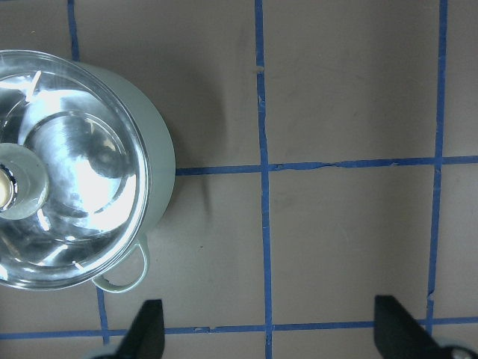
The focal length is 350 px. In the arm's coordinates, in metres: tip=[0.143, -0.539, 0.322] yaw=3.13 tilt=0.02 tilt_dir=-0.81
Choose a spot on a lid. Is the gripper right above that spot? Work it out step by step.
Lid: at (82, 164)
Spot straight below the gripper: (253, 198)
Gap right in the image ≈ -0.214 m
Gap up in the image ≈ 0.055 m
Image right, in the arm's axes = (cos(yaw), sin(yaw)) = (cos(3.13), sin(3.13)) = (-1.000, 0.012)
Image up, in the arm's axes = (-sin(yaw), cos(yaw)) = (-0.012, -1.000)
Move = gap right × image right + gap up × image up = -0.214 × (-1.000, 0.012) + 0.055 × (-0.012, -1.000) = (0.213, -0.058) m
New position = tip + move = (0.143, -0.539) + (0.213, -0.058) = (0.356, -0.597) m
Distance to move = √(0.213² + (-0.058)²) = 0.221 m
Lined up (within 0.02 m)? 0.221 ≥ 0.02, so no
